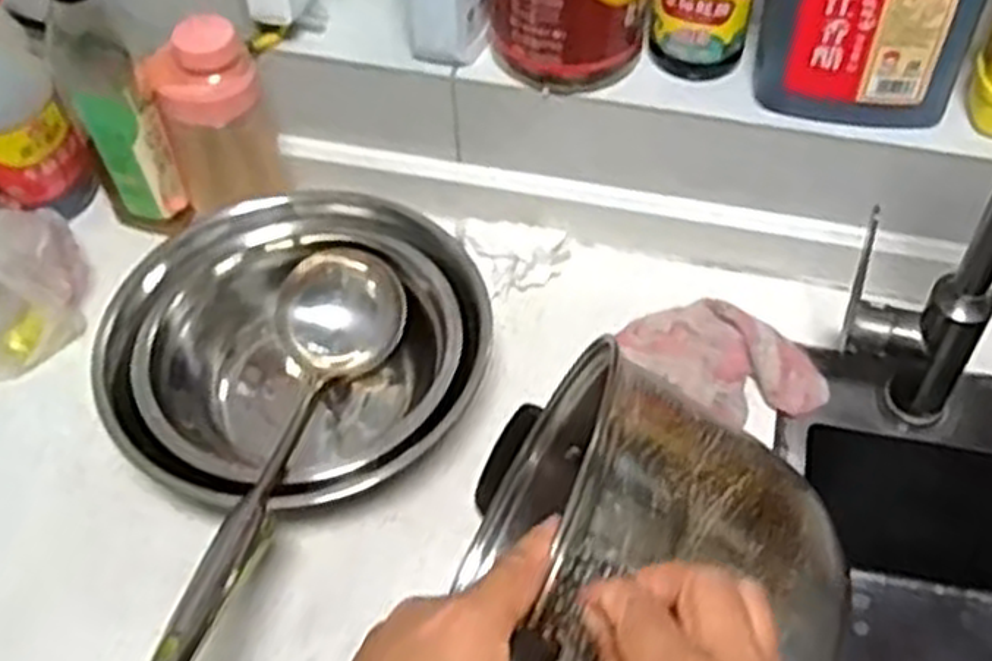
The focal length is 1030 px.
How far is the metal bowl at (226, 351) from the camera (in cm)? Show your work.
Opposite edges: (90, 353), (490, 353)
Physical size ~ 27.2 cm
Size in pixels = 490 - 90 = 400 px
Distance = focal length * physical size / size in pixels = 1030 * 27.2 / 400 = 70.0 cm
